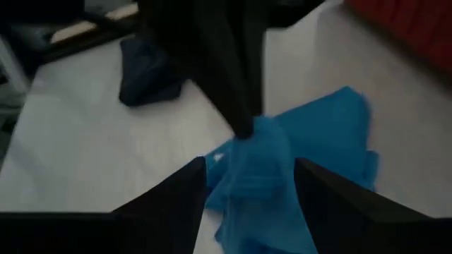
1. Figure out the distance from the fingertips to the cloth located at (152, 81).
12.7 in
